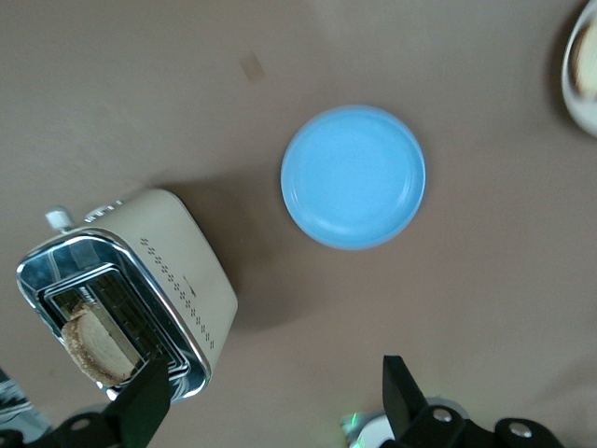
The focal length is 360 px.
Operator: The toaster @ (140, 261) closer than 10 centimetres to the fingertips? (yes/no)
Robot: No.
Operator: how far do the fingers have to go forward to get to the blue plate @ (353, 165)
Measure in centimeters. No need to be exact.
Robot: 36 centimetres or so.
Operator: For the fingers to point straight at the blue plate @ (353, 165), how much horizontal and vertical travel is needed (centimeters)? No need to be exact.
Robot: You'd go 8 centimetres to the right and 12 centimetres up.
